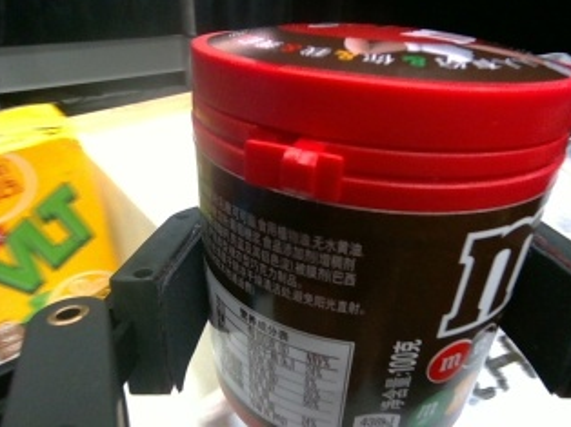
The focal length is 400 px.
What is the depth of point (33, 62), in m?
1.363
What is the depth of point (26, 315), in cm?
19.0
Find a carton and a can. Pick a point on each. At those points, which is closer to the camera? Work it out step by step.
Carton: pixel (10, 217), depth ≈ 16.5 cm
Can: pixel (360, 255), depth ≈ 5.3 cm
Depths: 5.3 < 16.5
Closer to the camera: can
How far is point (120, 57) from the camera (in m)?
1.536
